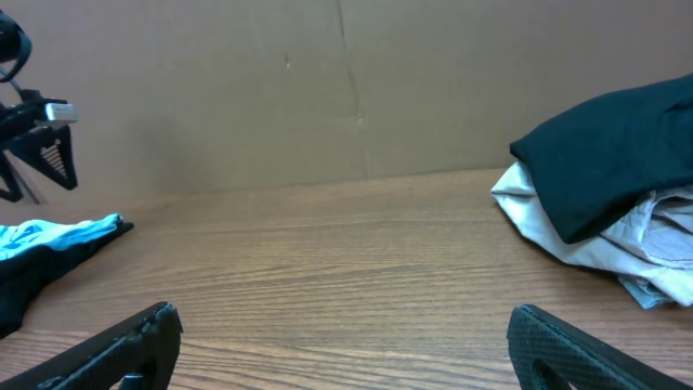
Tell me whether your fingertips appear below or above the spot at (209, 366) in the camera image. above
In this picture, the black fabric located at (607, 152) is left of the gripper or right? right
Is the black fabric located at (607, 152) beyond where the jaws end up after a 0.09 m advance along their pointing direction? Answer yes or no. yes
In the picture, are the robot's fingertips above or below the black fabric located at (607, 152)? below
